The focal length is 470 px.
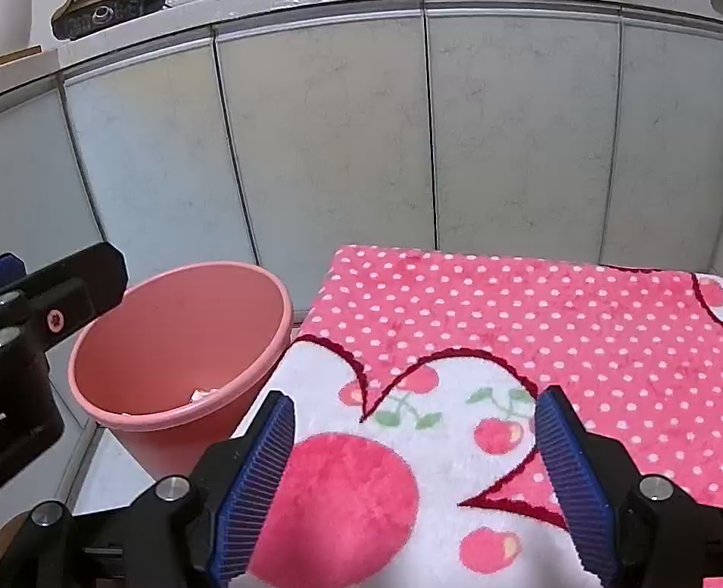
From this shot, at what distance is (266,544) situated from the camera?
23.0 cm

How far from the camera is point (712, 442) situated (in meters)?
0.23

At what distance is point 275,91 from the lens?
0.81 m

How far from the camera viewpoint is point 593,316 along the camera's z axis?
1.139 feet

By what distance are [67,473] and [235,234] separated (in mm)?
634

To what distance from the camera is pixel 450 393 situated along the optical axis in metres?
0.31

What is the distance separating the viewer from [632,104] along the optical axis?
30.96 inches

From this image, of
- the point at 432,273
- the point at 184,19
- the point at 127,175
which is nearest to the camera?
the point at 432,273

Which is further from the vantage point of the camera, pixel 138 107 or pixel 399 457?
pixel 138 107

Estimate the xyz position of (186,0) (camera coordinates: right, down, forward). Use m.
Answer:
(-0.566, -0.883, 1.154)

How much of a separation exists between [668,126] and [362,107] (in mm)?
662

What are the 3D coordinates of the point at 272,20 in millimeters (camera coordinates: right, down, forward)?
(-173, -489, 732)

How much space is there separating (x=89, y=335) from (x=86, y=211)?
670mm

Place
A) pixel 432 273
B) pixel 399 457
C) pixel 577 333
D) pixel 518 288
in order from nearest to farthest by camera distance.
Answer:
pixel 399 457, pixel 577 333, pixel 518 288, pixel 432 273

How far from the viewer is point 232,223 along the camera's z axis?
3.189 feet

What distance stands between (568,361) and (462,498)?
0.14 meters

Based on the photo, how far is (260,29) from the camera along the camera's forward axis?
0.74 metres

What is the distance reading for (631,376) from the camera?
11.50 inches

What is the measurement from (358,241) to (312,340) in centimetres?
65.2

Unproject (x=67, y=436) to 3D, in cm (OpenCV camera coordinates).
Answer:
(-60.9, 29.3, 78.4)

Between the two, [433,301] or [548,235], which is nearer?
[433,301]

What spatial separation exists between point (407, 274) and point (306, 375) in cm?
14.0

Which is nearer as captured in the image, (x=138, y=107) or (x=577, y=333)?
(x=577, y=333)
